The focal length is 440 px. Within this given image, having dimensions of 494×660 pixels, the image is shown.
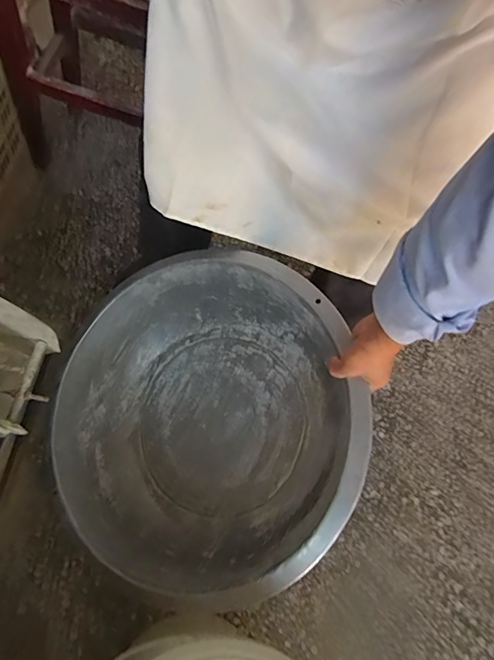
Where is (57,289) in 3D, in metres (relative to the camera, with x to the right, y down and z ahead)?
(-0.427, -0.089, 0.961)

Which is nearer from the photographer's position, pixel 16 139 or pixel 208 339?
pixel 208 339

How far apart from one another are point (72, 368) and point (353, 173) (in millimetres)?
548

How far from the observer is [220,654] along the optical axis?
425mm

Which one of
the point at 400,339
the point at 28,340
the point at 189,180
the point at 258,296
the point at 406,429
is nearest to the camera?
the point at 400,339

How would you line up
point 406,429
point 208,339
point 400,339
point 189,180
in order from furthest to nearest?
1. point 406,429
2. point 208,339
3. point 189,180
4. point 400,339

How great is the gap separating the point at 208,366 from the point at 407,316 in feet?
1.42

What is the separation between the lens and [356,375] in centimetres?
55.9

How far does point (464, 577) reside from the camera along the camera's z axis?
90.3 centimetres

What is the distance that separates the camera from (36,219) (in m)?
1.02

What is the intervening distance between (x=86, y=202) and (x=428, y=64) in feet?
2.70

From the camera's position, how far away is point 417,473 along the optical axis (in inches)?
38.37

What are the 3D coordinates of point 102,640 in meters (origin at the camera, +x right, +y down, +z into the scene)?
(-0.244, 0.527, 0.697)

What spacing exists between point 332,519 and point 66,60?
1117 millimetres

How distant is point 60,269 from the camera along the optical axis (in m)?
0.98

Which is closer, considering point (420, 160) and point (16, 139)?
point (420, 160)

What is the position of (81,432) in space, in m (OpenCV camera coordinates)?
(-0.300, 0.185, 0.762)

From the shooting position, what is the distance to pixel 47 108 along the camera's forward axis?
1.11m

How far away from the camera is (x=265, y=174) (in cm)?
63.0

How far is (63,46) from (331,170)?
80.4 centimetres

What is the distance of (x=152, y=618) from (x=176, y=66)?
846 mm

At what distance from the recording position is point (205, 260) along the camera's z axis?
2.392 ft

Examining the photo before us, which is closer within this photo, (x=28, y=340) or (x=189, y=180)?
(x=28, y=340)
